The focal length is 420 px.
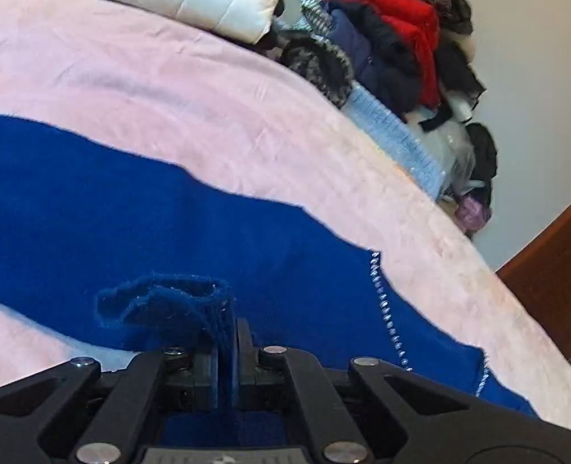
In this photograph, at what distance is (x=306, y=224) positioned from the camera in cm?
33.5

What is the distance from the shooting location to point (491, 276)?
64.6 cm

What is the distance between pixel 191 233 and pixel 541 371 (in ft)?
1.915

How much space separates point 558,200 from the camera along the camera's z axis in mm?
2018

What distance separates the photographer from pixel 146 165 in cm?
26.1

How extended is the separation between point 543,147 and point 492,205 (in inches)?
17.72

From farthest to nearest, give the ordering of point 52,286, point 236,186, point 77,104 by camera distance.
1. point 236,186
2. point 77,104
3. point 52,286

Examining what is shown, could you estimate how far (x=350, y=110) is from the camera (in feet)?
2.820

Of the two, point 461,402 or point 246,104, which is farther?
point 246,104

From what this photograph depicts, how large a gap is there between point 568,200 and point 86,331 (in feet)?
8.223

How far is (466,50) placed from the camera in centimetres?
183.7

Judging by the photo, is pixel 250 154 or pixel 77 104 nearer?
pixel 77 104

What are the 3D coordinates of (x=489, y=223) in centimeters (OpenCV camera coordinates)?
(118.5, -4.4, 223.8)

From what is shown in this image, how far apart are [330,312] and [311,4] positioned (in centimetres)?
156.8

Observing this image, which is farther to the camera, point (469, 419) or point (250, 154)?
point (250, 154)

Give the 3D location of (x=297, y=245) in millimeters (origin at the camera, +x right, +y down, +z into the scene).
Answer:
(9, 10, 314)

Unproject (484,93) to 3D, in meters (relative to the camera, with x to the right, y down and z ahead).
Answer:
(1.101, -0.731, 2.026)

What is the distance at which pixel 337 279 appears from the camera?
32.3cm

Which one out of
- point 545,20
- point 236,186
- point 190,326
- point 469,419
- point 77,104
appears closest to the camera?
point 469,419

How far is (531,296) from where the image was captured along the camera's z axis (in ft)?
7.262

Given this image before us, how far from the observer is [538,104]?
1.914 meters

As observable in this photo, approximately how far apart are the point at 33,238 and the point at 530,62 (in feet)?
7.886

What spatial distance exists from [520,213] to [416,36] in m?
1.251
